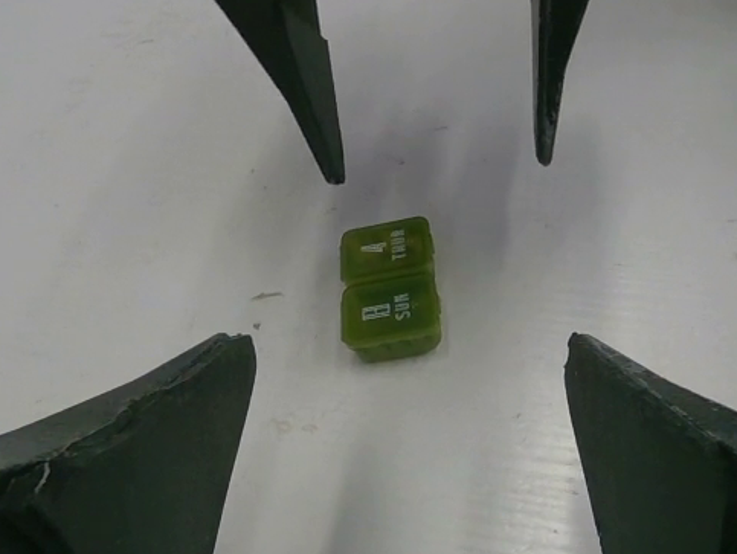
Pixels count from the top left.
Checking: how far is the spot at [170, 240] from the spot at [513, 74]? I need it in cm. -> 21.1 cm
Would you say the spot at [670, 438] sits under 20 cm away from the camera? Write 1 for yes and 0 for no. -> 1
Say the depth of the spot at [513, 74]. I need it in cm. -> 32.6 cm
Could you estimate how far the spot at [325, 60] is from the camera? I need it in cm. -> 23.2 cm
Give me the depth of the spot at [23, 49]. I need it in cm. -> 49.7 cm
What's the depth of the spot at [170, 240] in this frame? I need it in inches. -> 13.2 in
